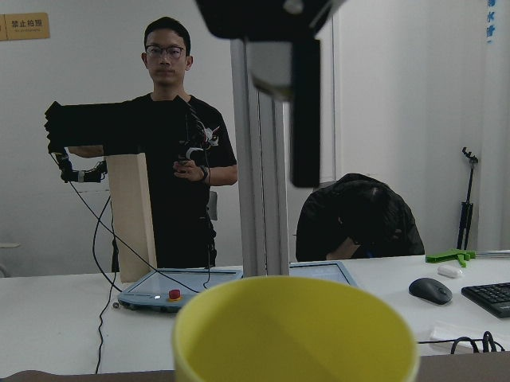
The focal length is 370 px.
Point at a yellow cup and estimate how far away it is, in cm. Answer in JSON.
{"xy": [260, 328], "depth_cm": 14.2}
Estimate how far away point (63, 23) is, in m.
2.235
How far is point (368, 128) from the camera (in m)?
2.419
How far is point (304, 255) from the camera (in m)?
1.520
